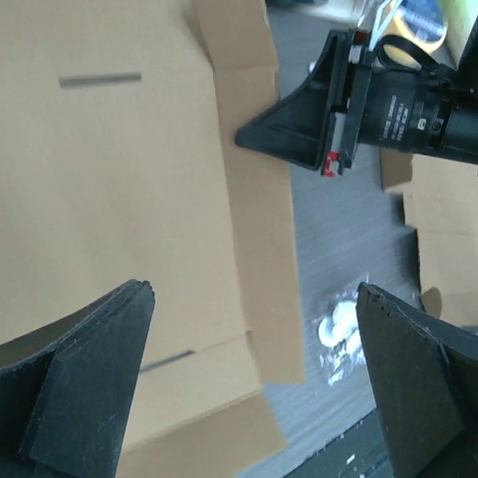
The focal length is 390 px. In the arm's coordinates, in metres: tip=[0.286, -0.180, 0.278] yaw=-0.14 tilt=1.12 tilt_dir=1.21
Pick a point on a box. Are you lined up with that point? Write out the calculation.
Box: pixel (96, 174)
Going straight down, the gripper lands at: (146, 307)
Offset right in the image ≈ -0.056 m
Offset up in the image ≈ 0.100 m
Image right, in the arm's axes = (cos(yaw), sin(yaw)) = (cos(-0.14), sin(-0.14)) = (0.990, -0.140)
Image up, in the arm's axes = (-sin(yaw), cos(yaw)) = (0.140, 0.990)
Move = offset right × image right + offset up × image up = -0.056 × (0.990, -0.140) + 0.100 × (0.140, 0.990) = (-0.041, 0.107) m
Target = tip + move = (0.286, -0.180) + (-0.041, 0.107) = (0.245, -0.073) m
Distance to move = √((-0.041)² + 0.107²) = 0.115 m
Lined up (within 0.02 m)? 0.115 ≥ 0.02, so no
